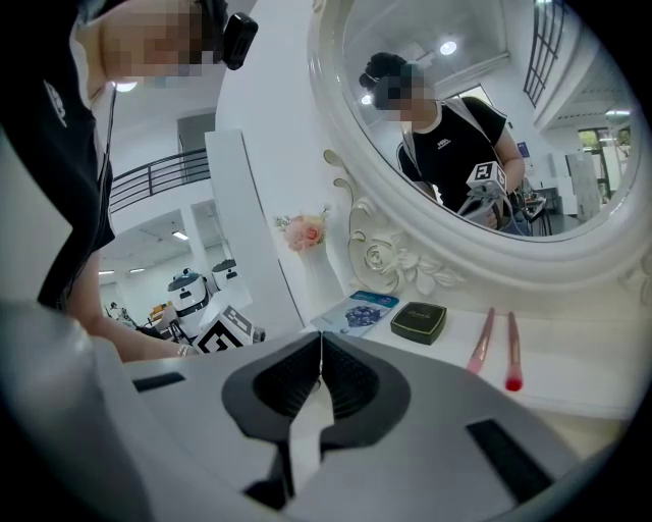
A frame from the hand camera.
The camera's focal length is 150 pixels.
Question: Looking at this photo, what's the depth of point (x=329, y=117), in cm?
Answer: 22.7 centimeters

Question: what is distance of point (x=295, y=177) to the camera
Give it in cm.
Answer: 44.4 centimeters

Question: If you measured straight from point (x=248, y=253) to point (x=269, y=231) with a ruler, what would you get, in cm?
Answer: 19.0 centimeters

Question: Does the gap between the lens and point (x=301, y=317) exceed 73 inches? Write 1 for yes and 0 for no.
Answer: 0

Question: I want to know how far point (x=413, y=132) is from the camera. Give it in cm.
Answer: 17.4 centimeters

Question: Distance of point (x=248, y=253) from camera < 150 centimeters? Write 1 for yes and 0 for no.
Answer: 1

